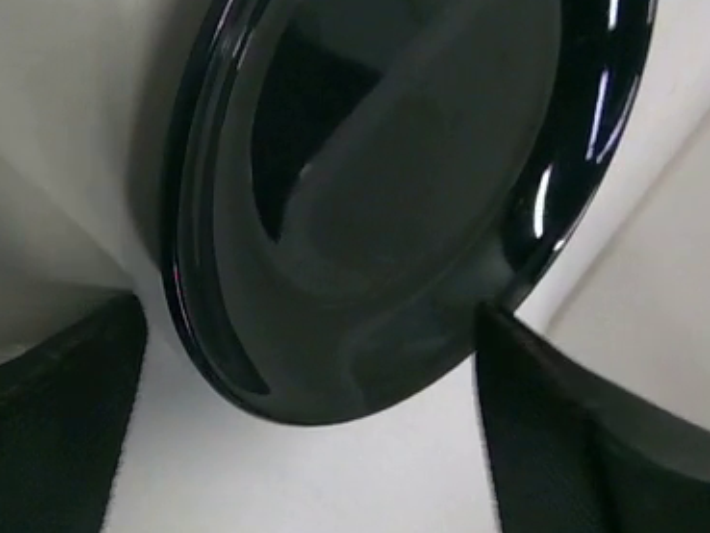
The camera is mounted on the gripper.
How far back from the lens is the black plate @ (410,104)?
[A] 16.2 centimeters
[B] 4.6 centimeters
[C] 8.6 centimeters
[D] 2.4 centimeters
[A]
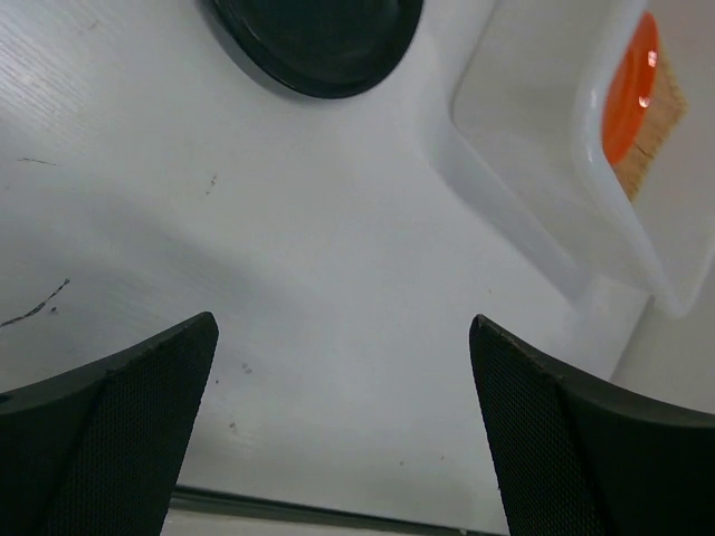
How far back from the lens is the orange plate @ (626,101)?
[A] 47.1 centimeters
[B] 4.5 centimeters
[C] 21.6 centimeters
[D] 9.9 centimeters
[A]
